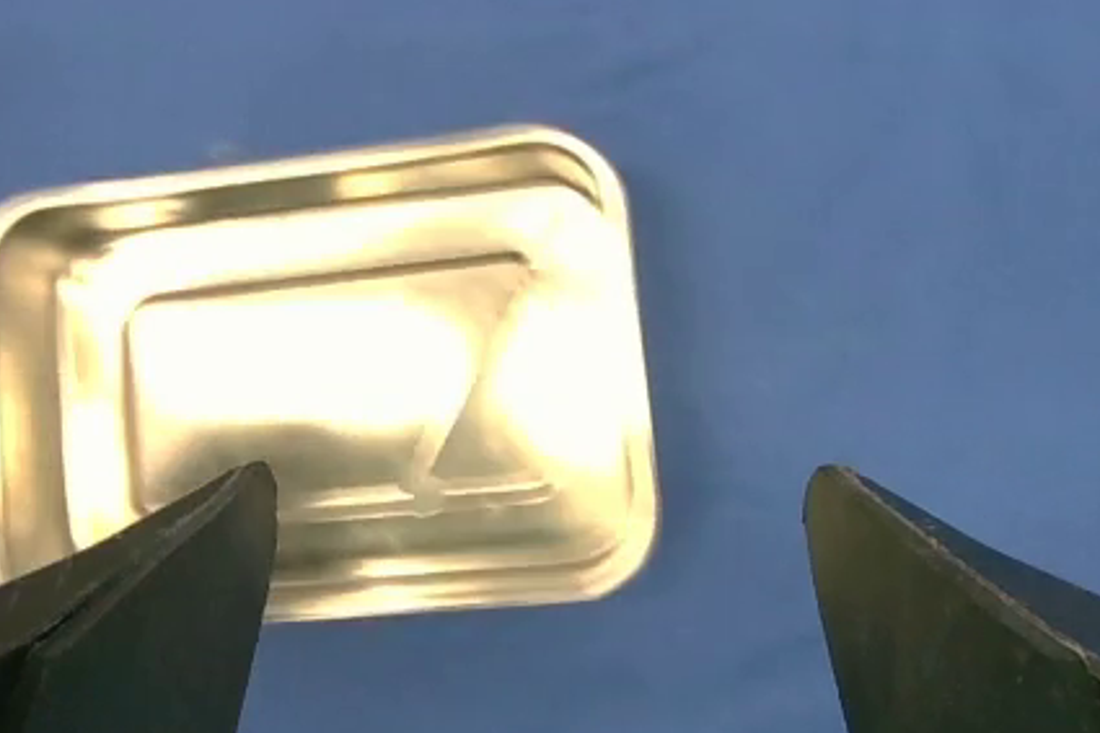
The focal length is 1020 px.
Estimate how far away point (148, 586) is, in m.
0.102
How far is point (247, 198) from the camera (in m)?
0.383
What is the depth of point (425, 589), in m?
0.379
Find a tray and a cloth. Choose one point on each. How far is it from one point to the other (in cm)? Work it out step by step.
Tray: at (399, 325), depth ≈ 39.2 cm
Cloth: at (961, 86), depth ≈ 37.3 cm
Difference across the image ≈ 22.6 cm
Depth difference = 39.2 − 37.3 = 1.9 cm
Total distance = √(difference across the image² + depth difference²) = √(22.6² + 1.9²) = 22.7 cm
